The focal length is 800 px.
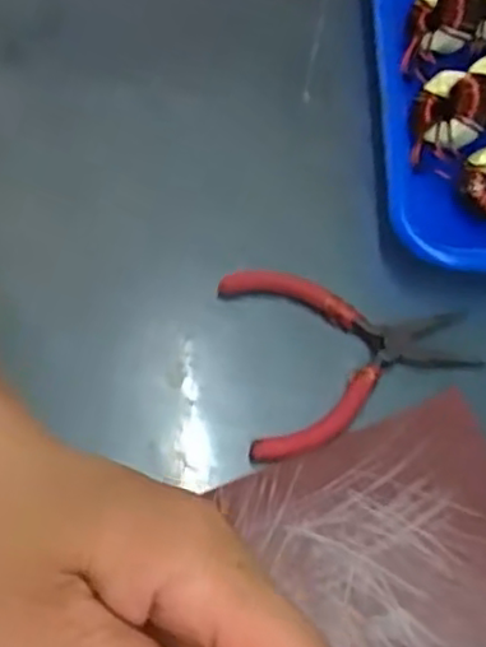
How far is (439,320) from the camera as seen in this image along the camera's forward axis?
40.1 cm

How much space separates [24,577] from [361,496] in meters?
0.20

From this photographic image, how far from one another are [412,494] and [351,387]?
0.05m

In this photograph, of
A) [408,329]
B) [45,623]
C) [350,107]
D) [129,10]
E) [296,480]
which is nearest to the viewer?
[45,623]

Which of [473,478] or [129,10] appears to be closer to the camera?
[473,478]

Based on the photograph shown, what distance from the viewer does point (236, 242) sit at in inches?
16.57

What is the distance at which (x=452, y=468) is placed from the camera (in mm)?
376

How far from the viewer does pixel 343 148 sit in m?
0.45

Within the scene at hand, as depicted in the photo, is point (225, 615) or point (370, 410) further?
point (370, 410)

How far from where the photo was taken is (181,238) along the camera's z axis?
1.376ft

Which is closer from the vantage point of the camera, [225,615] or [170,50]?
[225,615]

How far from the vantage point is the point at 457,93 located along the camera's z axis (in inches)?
16.89

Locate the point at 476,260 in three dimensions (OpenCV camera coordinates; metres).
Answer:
(0.109, -0.030, 0.394)

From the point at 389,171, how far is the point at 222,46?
150 millimetres

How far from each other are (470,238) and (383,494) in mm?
134

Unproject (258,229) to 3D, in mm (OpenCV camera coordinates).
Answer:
(7, -49, 424)

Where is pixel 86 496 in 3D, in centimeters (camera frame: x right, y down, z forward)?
(-4.1, 4.5, 20.7)

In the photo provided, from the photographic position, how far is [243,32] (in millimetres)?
503

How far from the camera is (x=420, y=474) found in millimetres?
372

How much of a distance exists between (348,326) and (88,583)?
22.9 cm

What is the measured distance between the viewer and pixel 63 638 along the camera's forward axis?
186 mm

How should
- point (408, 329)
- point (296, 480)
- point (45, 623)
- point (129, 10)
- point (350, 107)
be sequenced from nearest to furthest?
point (45, 623), point (296, 480), point (408, 329), point (350, 107), point (129, 10)

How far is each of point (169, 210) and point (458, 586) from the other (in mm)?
227
